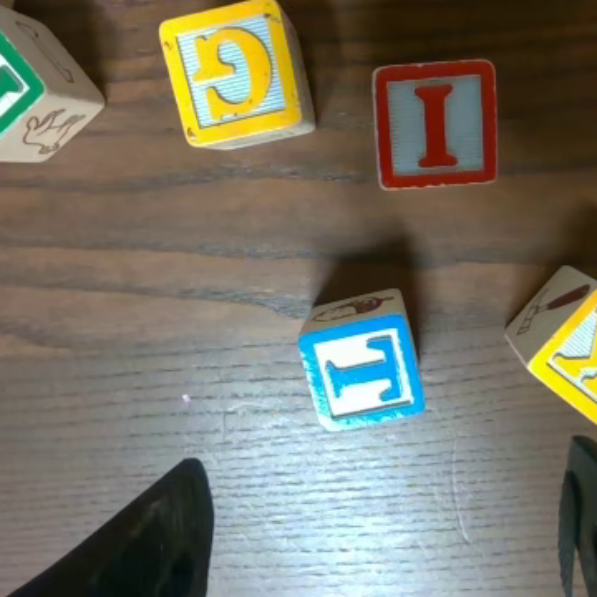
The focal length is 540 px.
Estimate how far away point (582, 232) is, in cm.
16.9
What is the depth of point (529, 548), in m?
0.20
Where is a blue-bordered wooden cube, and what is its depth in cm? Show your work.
Location: (355, 339)
Edges: (307, 375), (414, 349)
Size in pixels = sqrt((414 - 307)^2 + (375 - 349)^2) = 110 px
Physical size: about 3.0 cm
Depth = focal length * physical size / size in pixels = 540 * 3.0 / 110 = 14.7 cm
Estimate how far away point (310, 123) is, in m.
0.15
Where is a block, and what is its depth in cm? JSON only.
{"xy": [587, 345], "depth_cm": 14.6}
